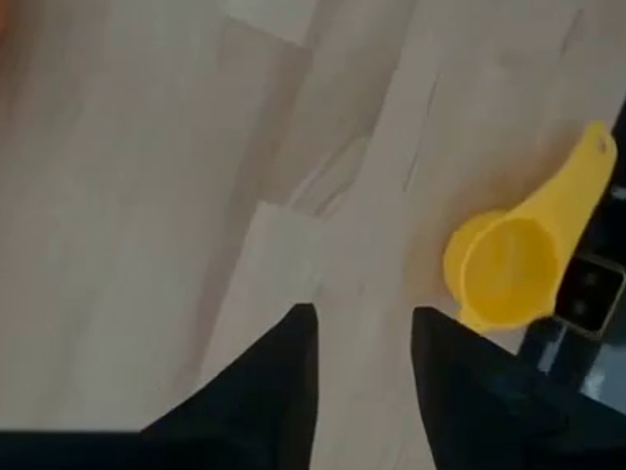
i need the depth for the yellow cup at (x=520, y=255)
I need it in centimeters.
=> I'd say 29.9cm.
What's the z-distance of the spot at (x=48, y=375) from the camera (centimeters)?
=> I'd estimate 27.0cm.
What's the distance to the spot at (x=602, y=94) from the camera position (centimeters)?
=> The camera is 32.0cm from the spot at (x=602, y=94).
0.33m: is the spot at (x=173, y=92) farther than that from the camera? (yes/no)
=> No
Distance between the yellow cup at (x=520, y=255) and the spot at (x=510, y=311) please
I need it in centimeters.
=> 3.2cm
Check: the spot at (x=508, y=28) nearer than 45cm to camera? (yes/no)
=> Yes
